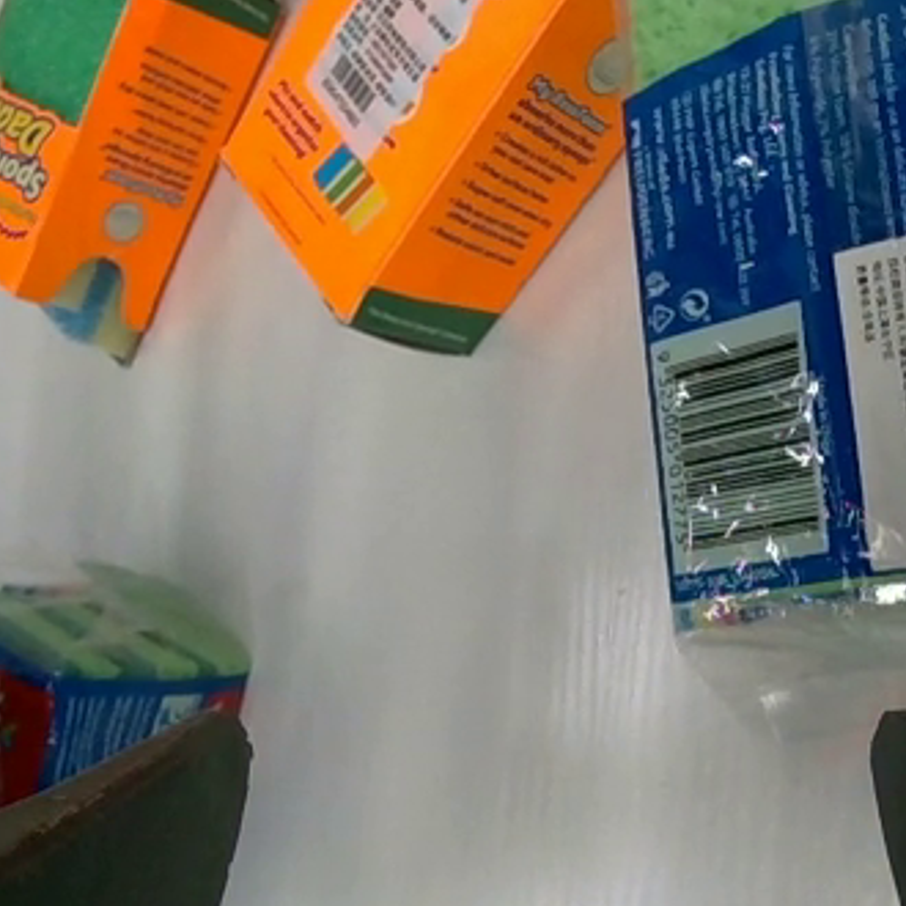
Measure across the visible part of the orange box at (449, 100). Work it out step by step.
Actual size ~ 8.2 cm
Edges: (304, 17), (596, 185)
Size in the image = sqrt((596 - 304)**2 + (185 - 17)**2) = 337 px
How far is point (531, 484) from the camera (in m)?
0.275
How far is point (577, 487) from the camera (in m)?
0.268
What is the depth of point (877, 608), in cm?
16.4
